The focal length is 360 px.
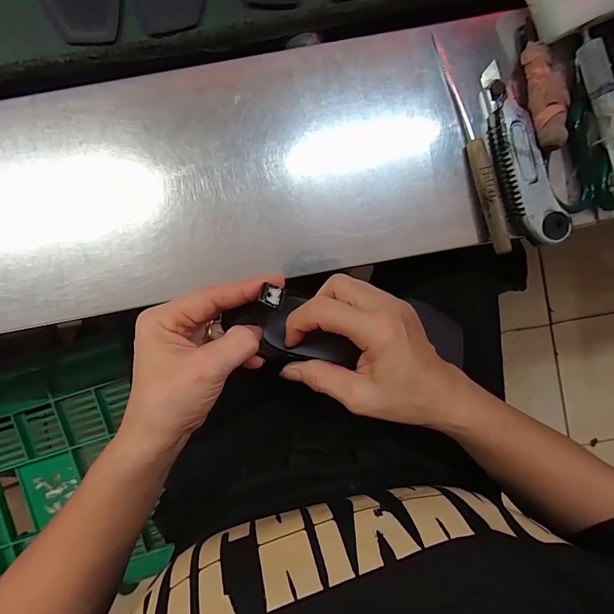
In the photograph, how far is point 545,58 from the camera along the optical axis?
0.311 metres

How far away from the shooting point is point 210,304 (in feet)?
0.809

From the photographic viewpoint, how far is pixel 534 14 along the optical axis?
0.317 metres

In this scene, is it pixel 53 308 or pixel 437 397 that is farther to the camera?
pixel 53 308

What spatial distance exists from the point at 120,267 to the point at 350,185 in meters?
0.216

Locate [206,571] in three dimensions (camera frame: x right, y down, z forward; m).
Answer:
(-0.055, 0.144, 0.198)

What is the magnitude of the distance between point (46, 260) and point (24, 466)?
412 millimetres

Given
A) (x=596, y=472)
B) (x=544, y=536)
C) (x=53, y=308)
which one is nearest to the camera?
(x=544, y=536)

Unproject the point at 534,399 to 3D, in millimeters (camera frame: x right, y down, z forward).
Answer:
(761, 309, 1222)

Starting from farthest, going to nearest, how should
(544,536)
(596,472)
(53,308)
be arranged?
1. (53,308)
2. (596,472)
3. (544,536)

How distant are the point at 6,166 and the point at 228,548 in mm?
353

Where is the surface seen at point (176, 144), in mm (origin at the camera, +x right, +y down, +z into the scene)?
(-115, -143, 320)

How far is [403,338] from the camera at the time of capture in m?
0.238

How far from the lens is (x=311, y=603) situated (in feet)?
0.592

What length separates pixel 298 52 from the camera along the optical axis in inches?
12.64

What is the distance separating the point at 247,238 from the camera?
12.93 inches

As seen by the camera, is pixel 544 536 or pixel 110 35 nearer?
pixel 544 536

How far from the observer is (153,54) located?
0.335m

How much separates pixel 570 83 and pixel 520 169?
0.312 ft

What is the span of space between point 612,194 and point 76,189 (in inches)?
18.30

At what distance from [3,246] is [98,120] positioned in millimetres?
138

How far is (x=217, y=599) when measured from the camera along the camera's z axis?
0.185m
